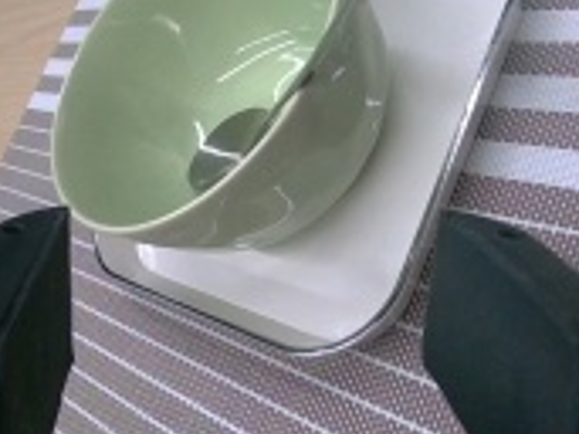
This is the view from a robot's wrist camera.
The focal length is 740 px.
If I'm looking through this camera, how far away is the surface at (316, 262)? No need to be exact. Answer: about 0.25m
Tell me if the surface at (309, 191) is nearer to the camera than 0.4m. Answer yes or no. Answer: yes
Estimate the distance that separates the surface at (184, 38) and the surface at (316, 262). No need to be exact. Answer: about 0.10m
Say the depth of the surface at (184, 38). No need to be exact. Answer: about 0.28m
